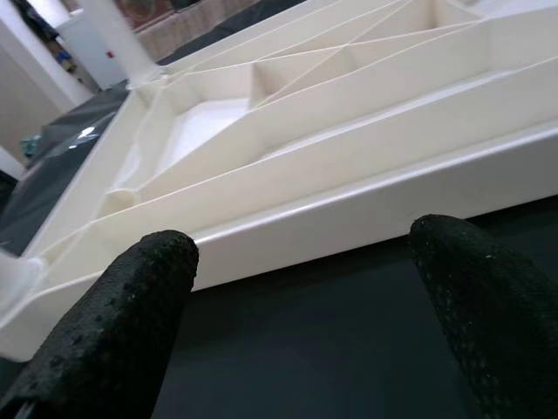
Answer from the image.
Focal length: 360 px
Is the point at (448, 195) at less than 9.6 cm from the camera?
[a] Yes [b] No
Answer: [b]
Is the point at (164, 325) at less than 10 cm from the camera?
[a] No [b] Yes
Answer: [b]
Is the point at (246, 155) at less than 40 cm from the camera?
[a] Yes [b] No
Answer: [a]
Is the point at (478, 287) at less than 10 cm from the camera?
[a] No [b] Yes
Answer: [b]
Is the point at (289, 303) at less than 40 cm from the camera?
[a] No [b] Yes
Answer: [b]
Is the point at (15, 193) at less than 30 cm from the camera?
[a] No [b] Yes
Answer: [a]
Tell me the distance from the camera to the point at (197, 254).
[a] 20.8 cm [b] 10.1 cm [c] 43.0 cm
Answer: [b]
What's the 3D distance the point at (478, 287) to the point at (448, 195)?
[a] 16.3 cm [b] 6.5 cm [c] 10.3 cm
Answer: [b]
